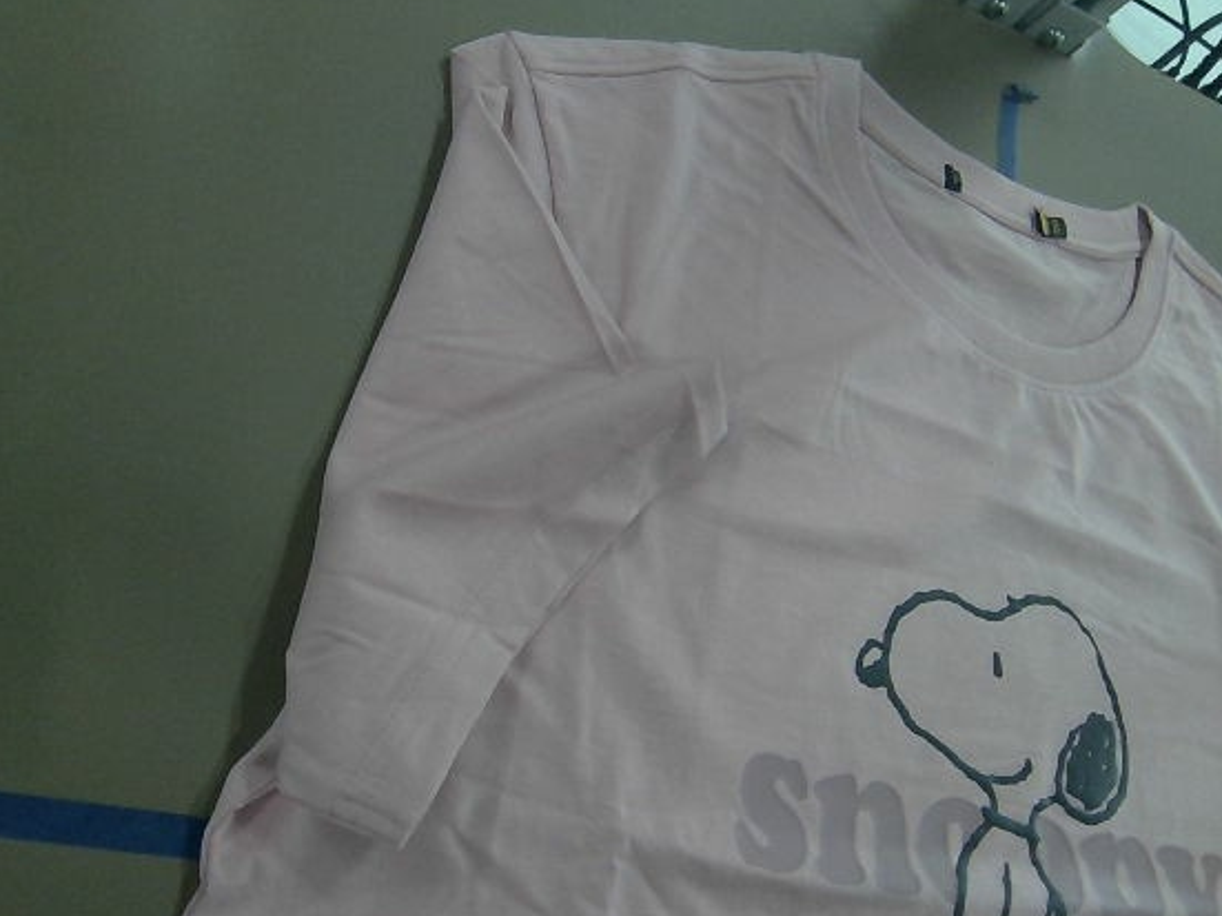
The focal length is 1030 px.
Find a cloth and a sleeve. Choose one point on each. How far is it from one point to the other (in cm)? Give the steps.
Cloth: pixel (775, 657), depth ~ 32.6 cm
Sleeve: pixel (508, 435), depth ~ 31.0 cm
Offset in the image plane ~ 10.8 cm
Depth offset = 32.6 - 31.0 = 1.6 cm
Straight-line distance = sqrt(offset in the image plane**2 + depth offset**2) = sqrt(10.8**2 + 1.6**2) = 10.9 cm
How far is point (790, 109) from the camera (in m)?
0.387
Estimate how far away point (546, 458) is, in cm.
31.3
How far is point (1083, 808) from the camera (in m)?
0.359
